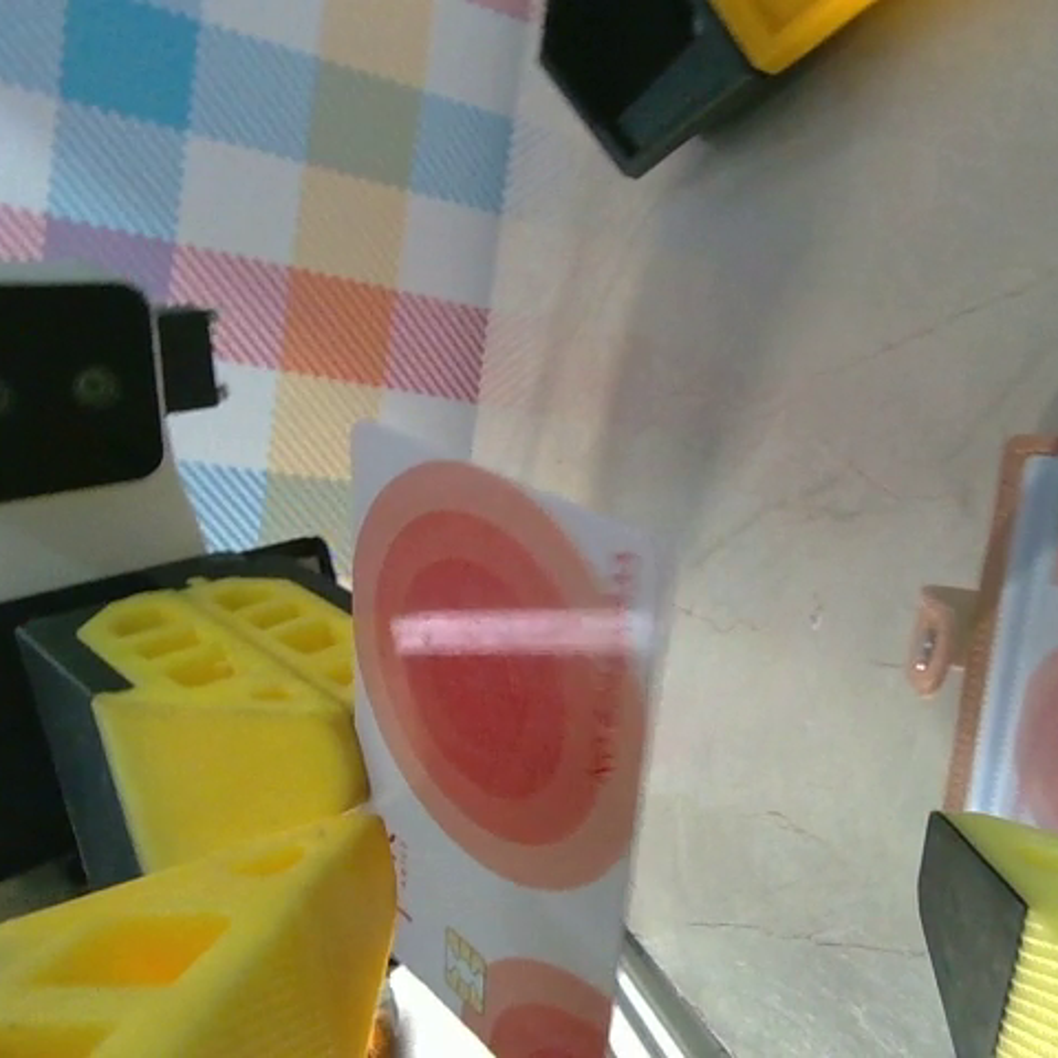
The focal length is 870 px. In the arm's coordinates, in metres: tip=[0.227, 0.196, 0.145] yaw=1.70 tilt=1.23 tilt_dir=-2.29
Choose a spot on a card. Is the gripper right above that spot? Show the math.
Card: pixel (503, 706)
Spot straight below the gripper: (658, 858)
Gap right in the image ≈ -0.012 m
Gap up in the image ≈ 0.018 m
Image right, in the arm's axes = (cos(yaw), sin(yaw)) = (cos(1.70), sin(1.70)) = (-0.129, 0.992)
Image up, in the arm's axes = (-sin(yaw), cos(yaw)) = (-0.992, -0.129)
Move = gap right × image right + gap up × image up = -0.012 × (-0.129, 0.992) + 0.018 × (-0.992, -0.129) = (-0.016, -0.014) m
Goal = tip + move = (0.227, 0.196) + (-0.016, -0.014) = (0.211, 0.182) m
Distance to move = √((-0.016)² + (-0.014)²) = 0.021 m
Lined up (within 0.02 m)? 0.021 ≥ 0.02, so no
